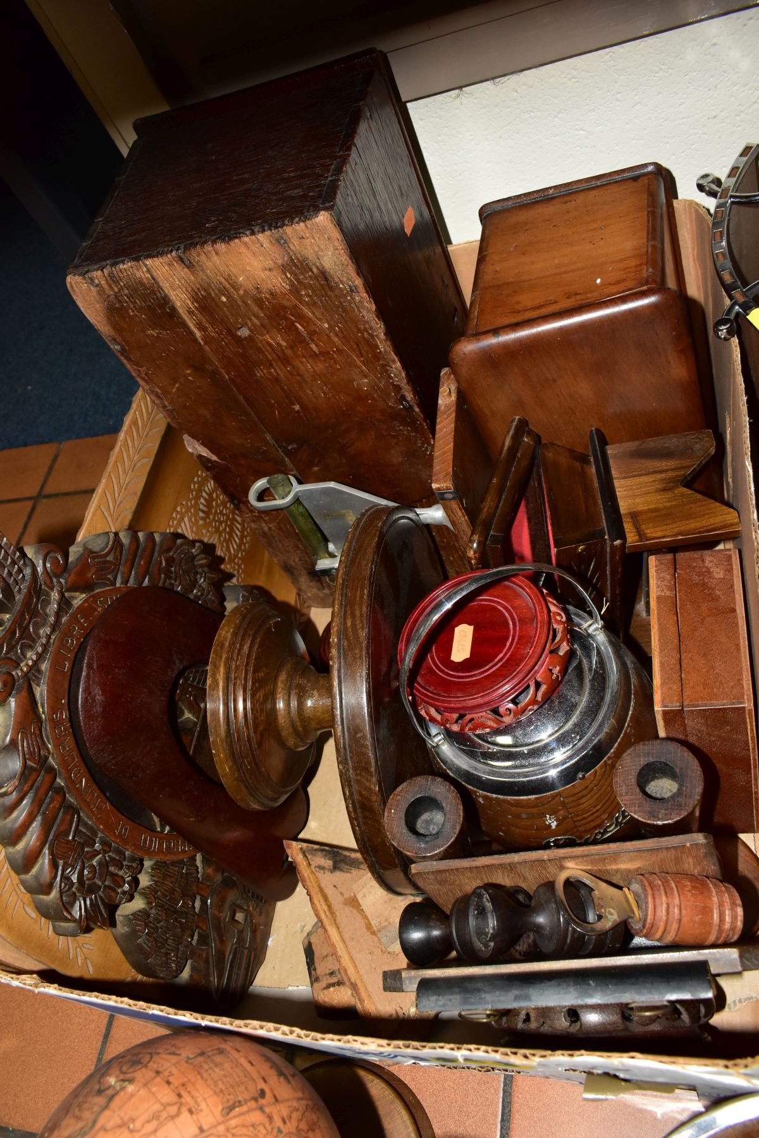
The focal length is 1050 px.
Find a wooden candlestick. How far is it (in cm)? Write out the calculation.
Location: (427, 819)
Endpoints: (404, 783), (450, 857)
Size in pixels = √((450 − 404)² + (857 − 783)²) = 87 px
True size ≈ 5.3 cm
Depth = focal length × true size / size in pixels = 1050 × 5.3 / 87 = 64.0 cm
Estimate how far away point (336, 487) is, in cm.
85.6
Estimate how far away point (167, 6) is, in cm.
96.6
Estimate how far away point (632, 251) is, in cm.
78.4
